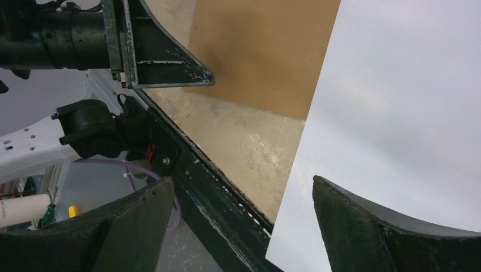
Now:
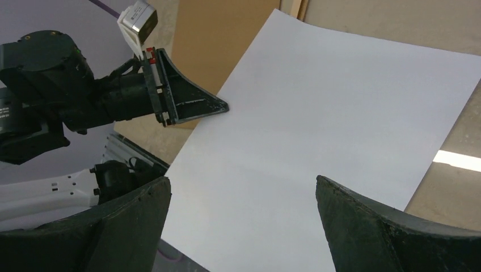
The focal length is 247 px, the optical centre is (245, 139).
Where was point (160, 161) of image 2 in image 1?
[157, 107]
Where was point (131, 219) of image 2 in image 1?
on the gripper
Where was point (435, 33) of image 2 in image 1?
out of view
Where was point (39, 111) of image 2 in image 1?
moved
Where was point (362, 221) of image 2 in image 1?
on the gripper
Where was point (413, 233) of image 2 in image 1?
on the gripper
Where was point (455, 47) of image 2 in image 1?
out of view
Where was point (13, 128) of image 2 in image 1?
moved
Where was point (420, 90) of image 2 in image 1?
out of view
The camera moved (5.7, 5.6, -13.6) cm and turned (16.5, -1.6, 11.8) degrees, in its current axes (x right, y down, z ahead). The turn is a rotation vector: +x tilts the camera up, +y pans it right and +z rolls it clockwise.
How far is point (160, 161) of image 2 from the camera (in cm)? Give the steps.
Match in image 1: (157, 107)
Lens distortion: small
With the camera's turn undone = (157, 107) rotated by (-16.5, 1.6, -11.8) degrees = (166, 196)
Parallax in y = 196 - 161 = 35 px
Pixels from centre = 196 - 139 = 57 px
Depth = (focal length * move down - pixels from centre * move ahead) / parallax = (247 * 5.6 - 57 * (-13.6)) / 35 = (1383.2 - (-775.2)) / 35 = 2158.4 / 35 = 61.7 cm
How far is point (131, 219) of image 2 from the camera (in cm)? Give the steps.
Match in image 1: it moves with the camera, so can't triangulate
Depth ~ 9.6 cm
